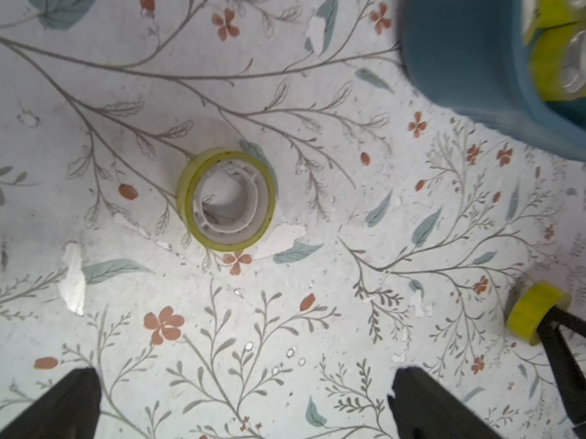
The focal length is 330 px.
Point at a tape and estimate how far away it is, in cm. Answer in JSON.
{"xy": [227, 226], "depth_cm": 15.6}
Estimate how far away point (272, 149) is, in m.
0.165
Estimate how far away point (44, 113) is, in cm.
12.5
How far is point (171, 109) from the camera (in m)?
0.143
